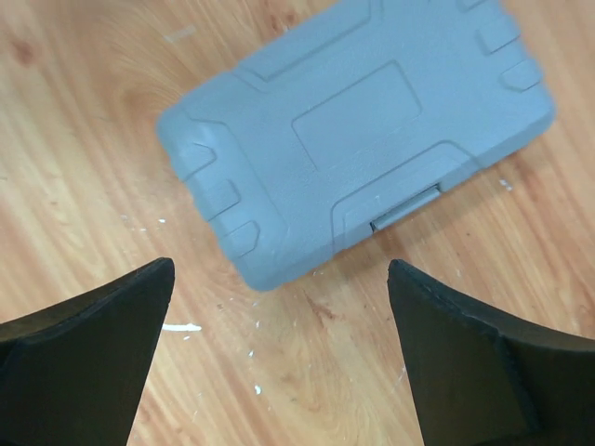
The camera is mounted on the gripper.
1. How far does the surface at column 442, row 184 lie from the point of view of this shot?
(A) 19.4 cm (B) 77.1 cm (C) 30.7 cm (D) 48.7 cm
(A) 19.4 cm
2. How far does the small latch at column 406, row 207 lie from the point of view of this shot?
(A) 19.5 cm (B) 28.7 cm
(A) 19.5 cm
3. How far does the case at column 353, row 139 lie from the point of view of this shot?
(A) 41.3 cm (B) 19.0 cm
(B) 19.0 cm
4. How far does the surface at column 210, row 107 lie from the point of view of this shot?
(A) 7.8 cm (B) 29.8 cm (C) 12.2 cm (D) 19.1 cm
(D) 19.1 cm
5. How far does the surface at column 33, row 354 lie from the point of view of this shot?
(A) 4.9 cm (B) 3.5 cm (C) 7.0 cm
(C) 7.0 cm
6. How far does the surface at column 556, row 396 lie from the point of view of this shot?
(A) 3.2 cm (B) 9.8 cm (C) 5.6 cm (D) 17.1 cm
(C) 5.6 cm
